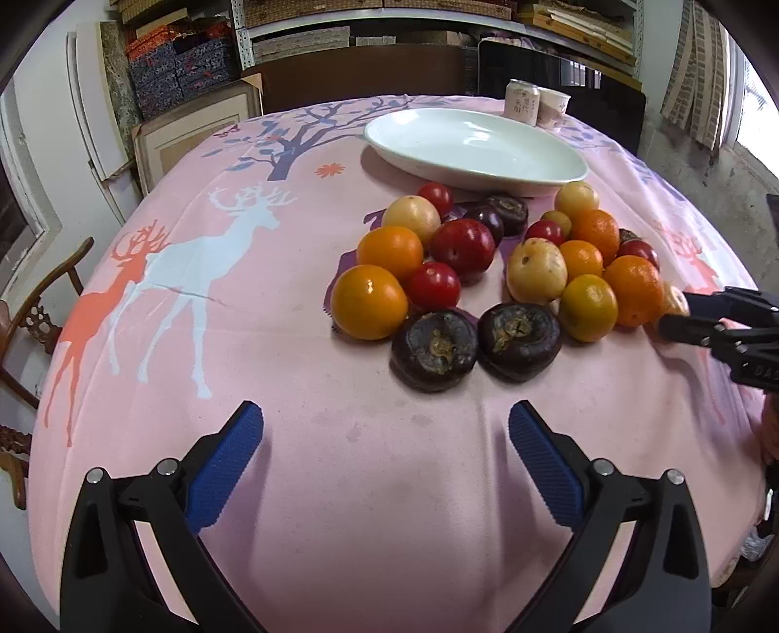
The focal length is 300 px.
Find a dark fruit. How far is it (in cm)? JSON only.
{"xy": [434, 348], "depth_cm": 13.4}
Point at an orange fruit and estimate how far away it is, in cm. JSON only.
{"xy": [369, 304], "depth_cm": 13.9}
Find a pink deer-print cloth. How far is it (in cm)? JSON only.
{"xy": [385, 506], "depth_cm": 10.7}
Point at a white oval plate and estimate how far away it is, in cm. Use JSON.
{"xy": [455, 148], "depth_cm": 31.6}
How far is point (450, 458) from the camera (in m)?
0.119
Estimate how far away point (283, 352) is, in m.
0.156
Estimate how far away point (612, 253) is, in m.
0.166
